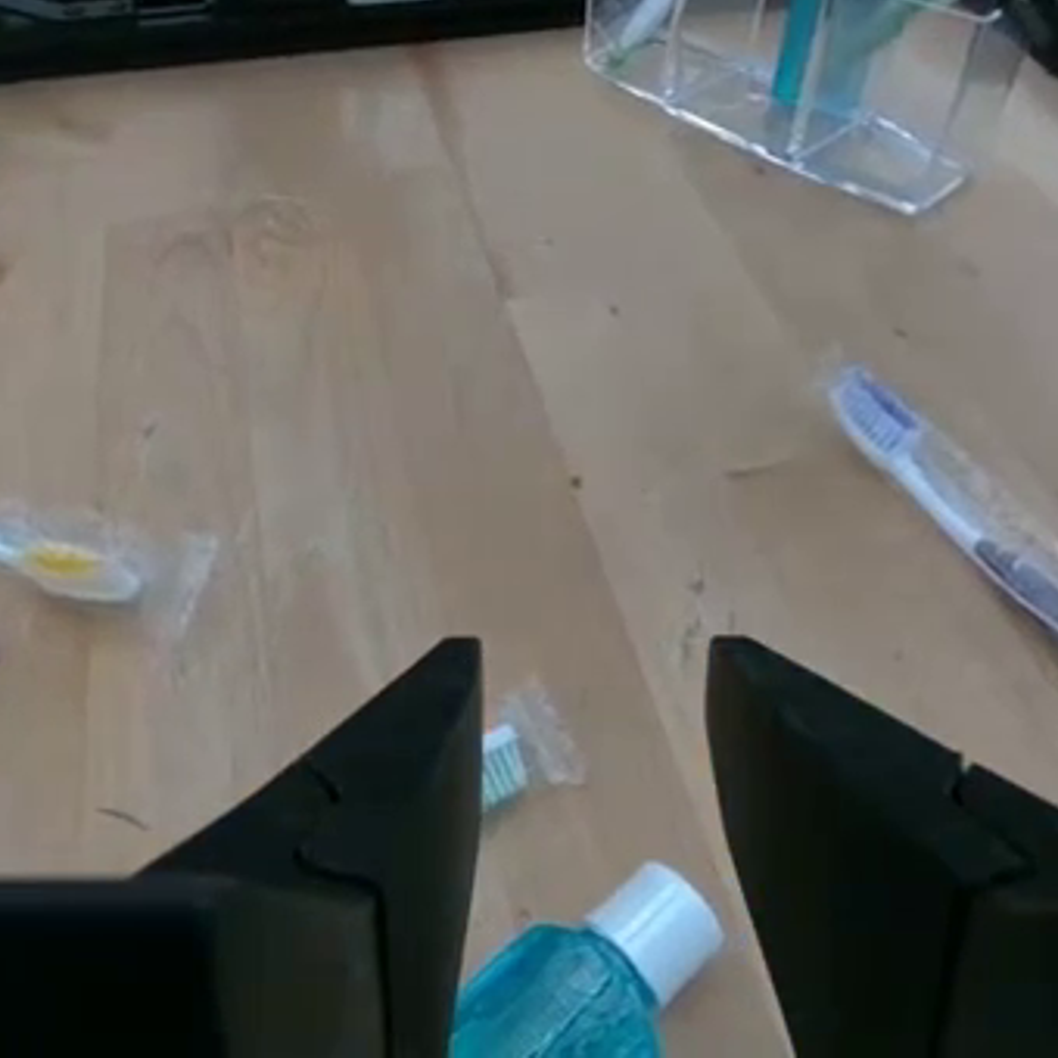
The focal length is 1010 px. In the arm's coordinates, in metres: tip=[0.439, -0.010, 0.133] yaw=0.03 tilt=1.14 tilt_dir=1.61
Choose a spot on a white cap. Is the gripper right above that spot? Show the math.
White cap: at (661, 928)
Going straight down, the gripper lands at: (571, 1022)
Error right in the picture ≈ 0.019 m
Error up in the picture ≈ 0.017 m
Picture right, in the arm's axes = (cos(yaw), sin(yaw)) = (cos(0.03), sin(0.03)) = (1.000, 0.030)
Picture up, in the arm's axes = (-sin(yaw), cos(yaw)) = (-0.030, 1.000)
Move = error right * picture right + error up * picture up = 0.019 * (1.000, 0.030) + 0.017 * (-0.030, 1.000) = (0.018, 0.018) m
New position = tip + move = (0.439, -0.010) + (0.018, 0.018) = (0.457, 0.008) m
Distance to move = sqrt(0.018^2 + 0.018^2) = 0.025 m
Lined up (within 0.02 m)? 0.025 >= 0.02, so no
